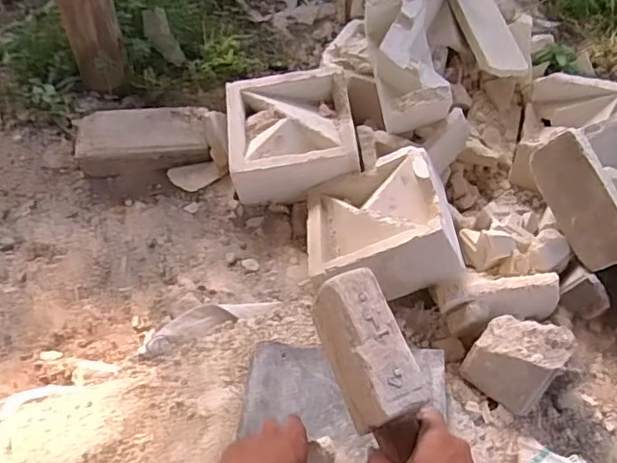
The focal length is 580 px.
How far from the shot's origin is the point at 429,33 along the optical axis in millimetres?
1115

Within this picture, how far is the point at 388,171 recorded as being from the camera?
89.3cm

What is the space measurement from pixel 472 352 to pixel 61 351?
56.0 centimetres

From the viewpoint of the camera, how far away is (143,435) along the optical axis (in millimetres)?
704

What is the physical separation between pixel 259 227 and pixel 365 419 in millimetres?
479

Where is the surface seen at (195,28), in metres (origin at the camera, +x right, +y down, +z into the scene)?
(-0.207, -0.381, 1.151)

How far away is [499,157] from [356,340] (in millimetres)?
644

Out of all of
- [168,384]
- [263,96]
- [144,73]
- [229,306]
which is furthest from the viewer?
[144,73]

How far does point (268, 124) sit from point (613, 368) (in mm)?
650

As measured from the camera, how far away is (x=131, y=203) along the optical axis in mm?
1000

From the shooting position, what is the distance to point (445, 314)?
77.6 centimetres

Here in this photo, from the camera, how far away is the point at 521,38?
1119mm

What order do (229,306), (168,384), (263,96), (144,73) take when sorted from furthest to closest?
(144,73)
(263,96)
(229,306)
(168,384)

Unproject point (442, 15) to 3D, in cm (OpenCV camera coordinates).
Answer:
(25.8, -41.0, 110.7)

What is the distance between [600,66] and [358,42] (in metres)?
0.53

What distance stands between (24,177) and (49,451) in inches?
20.05

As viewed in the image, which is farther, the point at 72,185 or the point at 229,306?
the point at 72,185

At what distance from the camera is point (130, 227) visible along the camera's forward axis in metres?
0.96

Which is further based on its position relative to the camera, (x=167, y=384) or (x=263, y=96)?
(x=263, y=96)

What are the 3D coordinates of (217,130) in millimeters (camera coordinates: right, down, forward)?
(-144, -163, 980)

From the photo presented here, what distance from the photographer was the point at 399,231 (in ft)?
2.58

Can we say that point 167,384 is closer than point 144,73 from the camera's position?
Yes

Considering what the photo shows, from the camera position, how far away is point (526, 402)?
2.323ft
